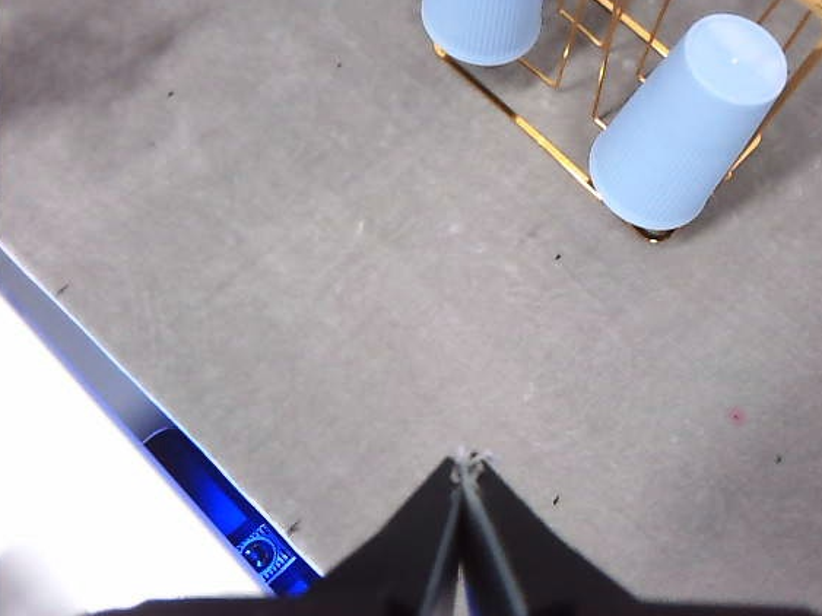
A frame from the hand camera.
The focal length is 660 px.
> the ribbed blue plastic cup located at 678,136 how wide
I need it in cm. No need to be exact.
It's about 7 cm across.
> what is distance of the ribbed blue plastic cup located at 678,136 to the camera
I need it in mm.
It's about 354 mm away.
